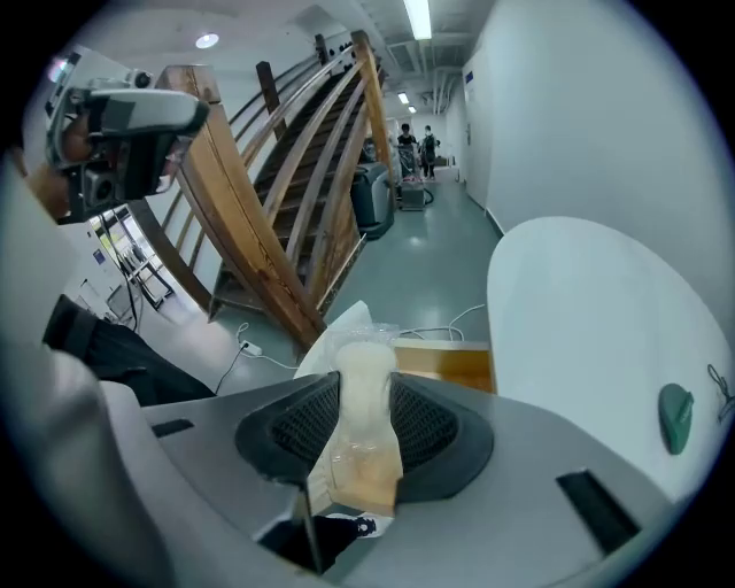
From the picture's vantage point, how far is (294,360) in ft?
3.195

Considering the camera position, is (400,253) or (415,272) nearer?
(415,272)

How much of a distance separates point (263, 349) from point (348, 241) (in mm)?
1061

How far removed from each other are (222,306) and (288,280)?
1.506 m

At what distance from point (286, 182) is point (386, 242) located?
1.240 meters

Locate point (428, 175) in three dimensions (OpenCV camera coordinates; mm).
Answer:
(1575, -2918, 3751)

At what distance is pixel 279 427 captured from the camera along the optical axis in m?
0.056

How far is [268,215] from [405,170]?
317.1 cm

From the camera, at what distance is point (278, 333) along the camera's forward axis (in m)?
1.146

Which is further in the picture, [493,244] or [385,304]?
[493,244]

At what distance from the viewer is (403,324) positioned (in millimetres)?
1033

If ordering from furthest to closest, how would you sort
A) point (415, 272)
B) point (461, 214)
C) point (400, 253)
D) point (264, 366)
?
point (461, 214) → point (400, 253) → point (415, 272) → point (264, 366)

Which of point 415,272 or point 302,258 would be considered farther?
point 415,272

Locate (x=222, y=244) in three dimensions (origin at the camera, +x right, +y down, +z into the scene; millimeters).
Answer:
(-455, -151, 450)

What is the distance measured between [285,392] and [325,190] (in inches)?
56.38

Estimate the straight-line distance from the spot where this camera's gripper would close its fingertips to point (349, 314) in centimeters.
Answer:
12.1

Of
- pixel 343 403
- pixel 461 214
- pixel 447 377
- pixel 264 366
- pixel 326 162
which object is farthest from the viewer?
pixel 461 214

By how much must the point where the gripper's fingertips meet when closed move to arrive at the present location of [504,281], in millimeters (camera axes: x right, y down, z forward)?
(134, -62, 28)

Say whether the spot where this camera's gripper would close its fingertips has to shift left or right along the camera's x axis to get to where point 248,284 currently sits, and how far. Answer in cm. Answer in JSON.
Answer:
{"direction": "left", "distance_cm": 42.4}

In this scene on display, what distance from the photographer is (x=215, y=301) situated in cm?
144.2

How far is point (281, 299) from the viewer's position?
62.8 cm

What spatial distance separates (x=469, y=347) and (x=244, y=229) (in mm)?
630

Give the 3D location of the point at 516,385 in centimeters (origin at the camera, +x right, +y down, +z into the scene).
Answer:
(9.5, 5.9, 8.2)

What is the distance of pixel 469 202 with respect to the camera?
7.325 ft

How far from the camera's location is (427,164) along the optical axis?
3745 millimetres

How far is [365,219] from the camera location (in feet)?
5.473

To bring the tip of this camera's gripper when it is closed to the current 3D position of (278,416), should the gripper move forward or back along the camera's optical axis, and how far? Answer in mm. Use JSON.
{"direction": "back", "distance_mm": 50}
